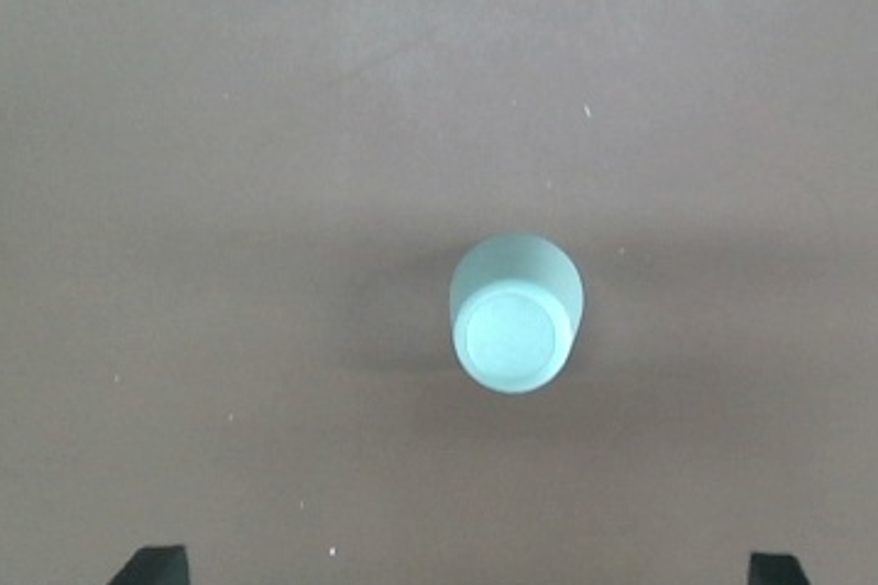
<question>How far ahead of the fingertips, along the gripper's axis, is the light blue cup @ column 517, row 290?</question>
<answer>286 mm</answer>
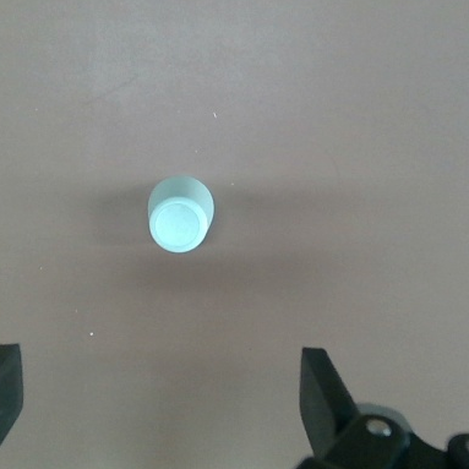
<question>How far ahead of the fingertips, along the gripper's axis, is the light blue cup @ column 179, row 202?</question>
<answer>295 mm</answer>
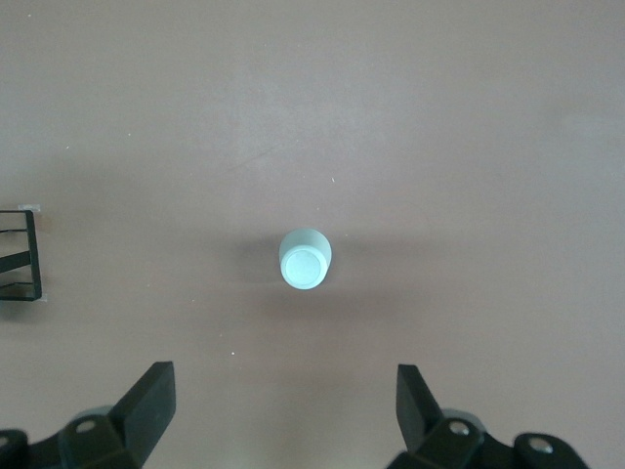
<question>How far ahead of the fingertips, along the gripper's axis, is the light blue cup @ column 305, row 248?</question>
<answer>297 mm</answer>
